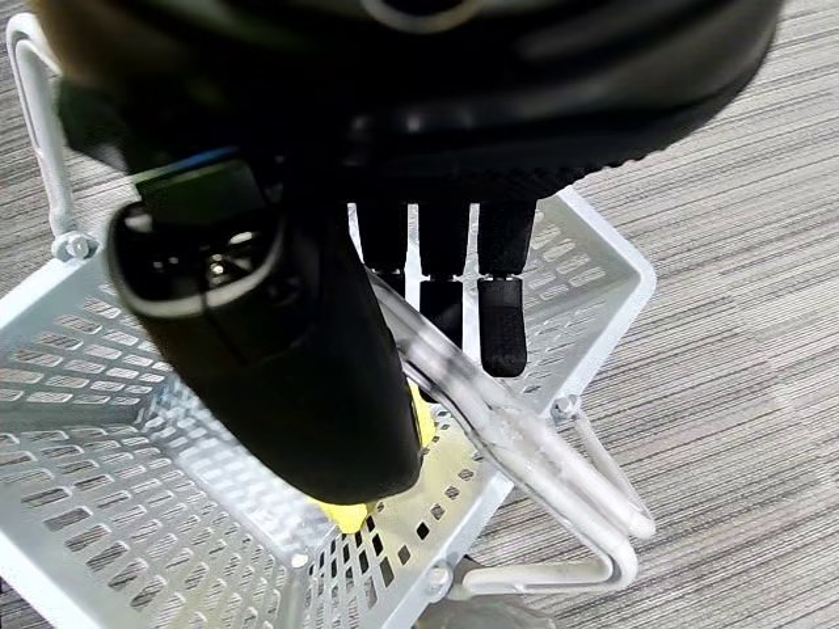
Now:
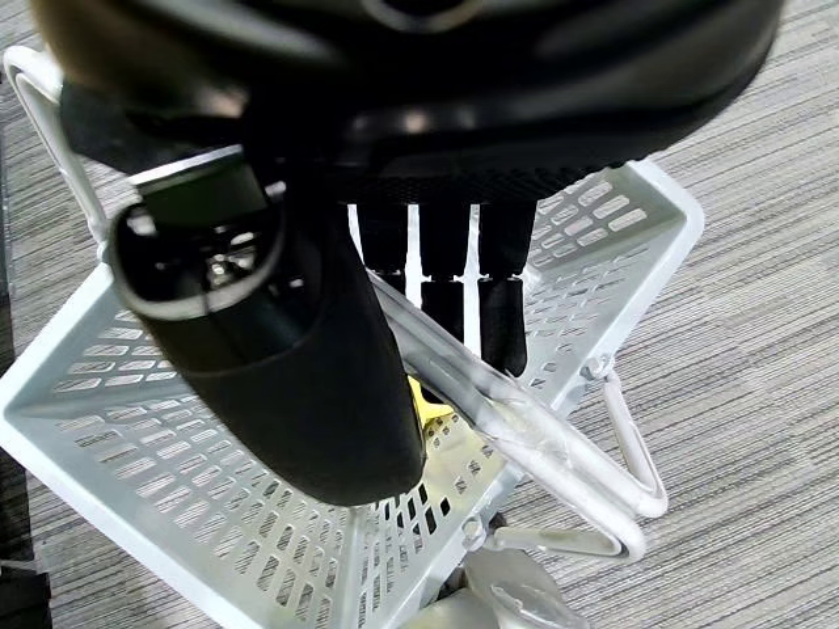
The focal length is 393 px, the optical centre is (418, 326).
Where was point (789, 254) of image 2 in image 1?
[820, 270]
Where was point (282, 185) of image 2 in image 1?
on the gripper
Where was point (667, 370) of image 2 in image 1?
[695, 380]
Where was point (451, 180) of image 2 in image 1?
on the gripper
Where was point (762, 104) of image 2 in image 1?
[796, 117]
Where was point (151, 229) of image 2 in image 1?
on the gripper
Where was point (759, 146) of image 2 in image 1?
[793, 158]
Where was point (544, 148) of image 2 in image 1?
on the gripper
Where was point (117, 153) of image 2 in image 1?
on the gripper
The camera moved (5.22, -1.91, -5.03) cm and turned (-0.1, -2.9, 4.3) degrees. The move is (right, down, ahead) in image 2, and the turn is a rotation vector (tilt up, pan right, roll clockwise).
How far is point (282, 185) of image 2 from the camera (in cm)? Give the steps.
In image 1: it moves with the camera, so can't triangulate
Depth by eye ≈ 6.0 cm
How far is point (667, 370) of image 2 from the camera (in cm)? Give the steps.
In image 1: (695, 380)
Lens distortion: small
With the camera's turn undone = (695, 380) rotated by (0.1, 2.9, -4.3) degrees = (729, 359)
Disparity in x = 729 − 667 = 62 px
Pixels from centre = 729 − 418 = 311 px
Depth = (focal length × move right − pixels from centre × move ahead) ÷ disparity = (393 × 5.22 − 311 × (-5.03)) ÷ 62 = (2051.46 − (-1564.33)) ÷ 62 = 3615.79 ÷ 62 = 58.3 cm
